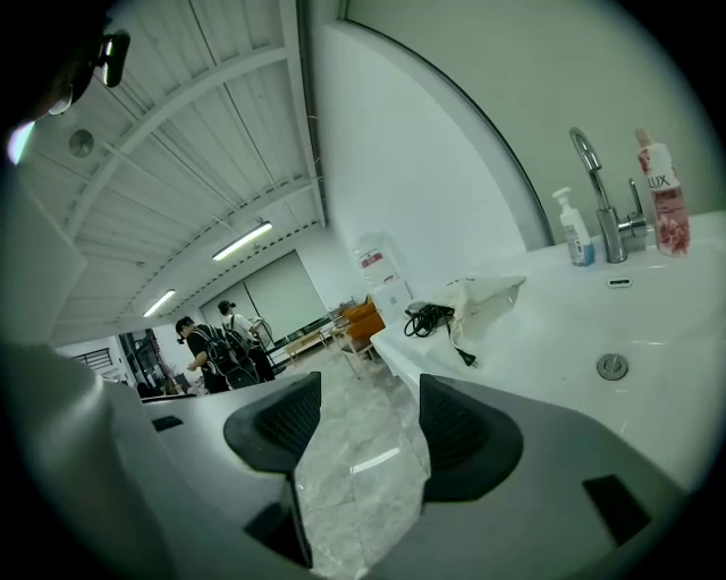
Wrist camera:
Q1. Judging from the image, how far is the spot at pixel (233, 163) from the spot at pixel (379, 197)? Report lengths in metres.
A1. The distance is about 1.91 meters.

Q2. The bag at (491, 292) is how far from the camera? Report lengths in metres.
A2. Looks like 0.35 meters.

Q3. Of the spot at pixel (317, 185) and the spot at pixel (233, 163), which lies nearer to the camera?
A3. The spot at pixel (233, 163) is closer to the camera.

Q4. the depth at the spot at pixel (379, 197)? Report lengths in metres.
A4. Roughly 1.14 meters from the viewpoint.

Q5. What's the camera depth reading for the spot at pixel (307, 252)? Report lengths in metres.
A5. 3.88 meters from the camera.

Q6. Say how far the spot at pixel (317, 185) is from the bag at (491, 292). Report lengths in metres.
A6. It comes to 3.02 meters.

